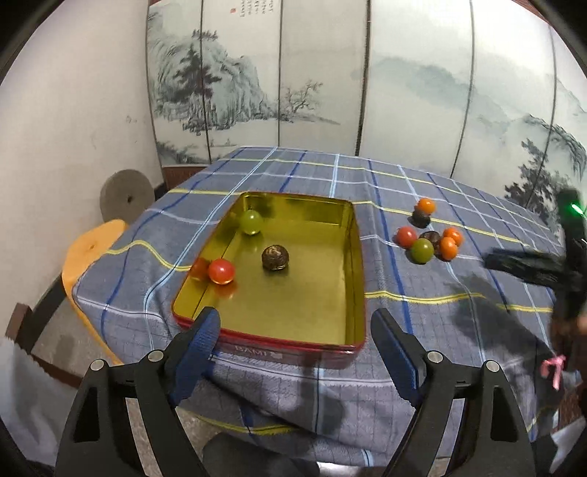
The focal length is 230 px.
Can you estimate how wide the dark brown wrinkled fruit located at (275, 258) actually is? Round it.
Around 4 cm across.
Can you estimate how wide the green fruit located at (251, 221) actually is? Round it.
Around 4 cm across.
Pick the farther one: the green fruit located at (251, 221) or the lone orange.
I think the lone orange.
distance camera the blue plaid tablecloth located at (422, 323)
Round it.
About 22 cm.
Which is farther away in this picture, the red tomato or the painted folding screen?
I think the painted folding screen.
